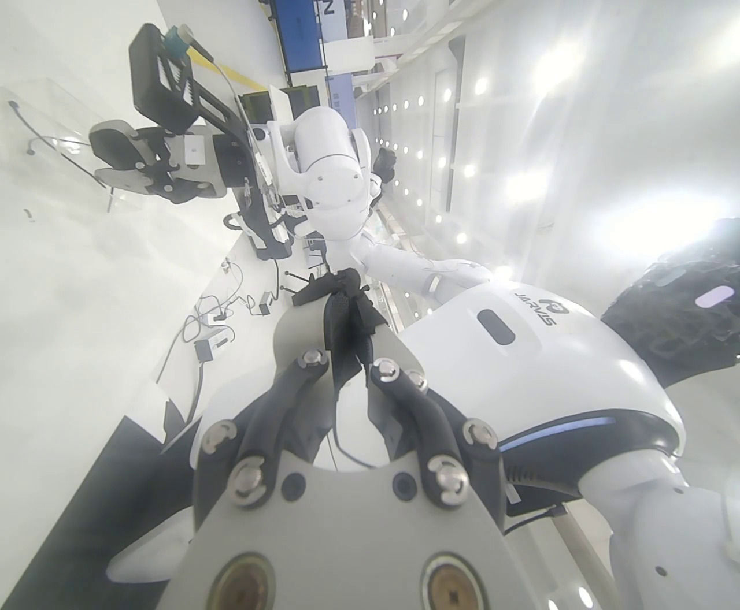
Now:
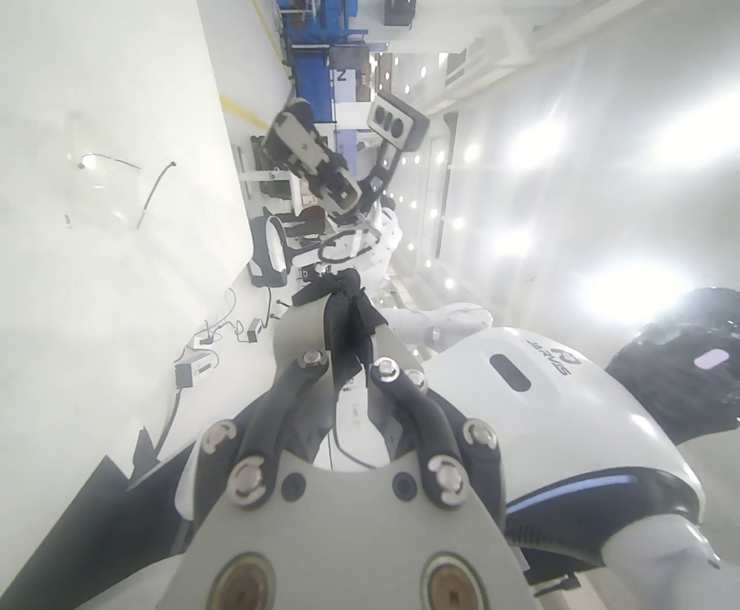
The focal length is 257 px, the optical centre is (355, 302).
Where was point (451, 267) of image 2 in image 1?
[463, 220]
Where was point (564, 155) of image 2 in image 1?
[589, 75]
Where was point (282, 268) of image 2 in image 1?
[285, 239]
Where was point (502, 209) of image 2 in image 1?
[517, 150]
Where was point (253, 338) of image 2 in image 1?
[266, 311]
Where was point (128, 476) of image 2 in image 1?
[161, 441]
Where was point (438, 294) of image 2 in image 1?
[449, 250]
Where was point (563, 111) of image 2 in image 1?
[589, 18]
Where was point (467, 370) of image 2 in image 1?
[456, 327]
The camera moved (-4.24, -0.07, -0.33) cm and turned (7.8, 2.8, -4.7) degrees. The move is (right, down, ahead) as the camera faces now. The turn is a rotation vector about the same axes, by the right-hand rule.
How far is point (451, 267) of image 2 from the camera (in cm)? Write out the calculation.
In image 1: (463, 220)
Lens distortion: small
Without the rotation = (463, 220) rotated by (-7.8, -2.8, 4.7) degrees = (450, 266)
Parallax in x = 450 - 451 = -1 px, too small to triangulate
Depth by eye: about 584.8 cm
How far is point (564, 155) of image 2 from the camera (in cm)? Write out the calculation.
In image 1: (589, 75)
Lens distortion: small
Without the rotation = (589, 75) rotated by (-7.8, -2.8, 4.7) degrees = (561, 154)
Parallax in x = 561 - 564 = -3 px, too small to triangulate
Depth by eye: about 374.8 cm
